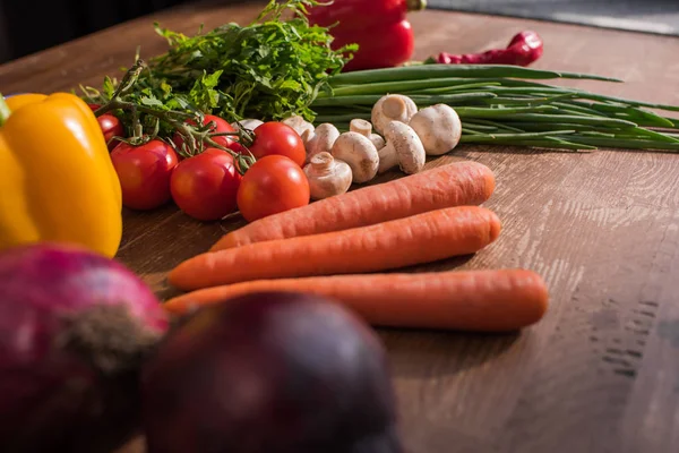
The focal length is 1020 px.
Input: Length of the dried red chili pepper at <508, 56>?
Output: 92 mm.
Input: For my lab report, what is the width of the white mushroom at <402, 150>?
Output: 33 mm.
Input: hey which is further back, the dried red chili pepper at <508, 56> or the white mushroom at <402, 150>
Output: The dried red chili pepper.
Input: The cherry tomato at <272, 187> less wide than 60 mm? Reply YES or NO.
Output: YES.
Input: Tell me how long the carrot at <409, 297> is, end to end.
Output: 183 mm.
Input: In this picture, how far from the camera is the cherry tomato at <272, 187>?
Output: 578 mm.
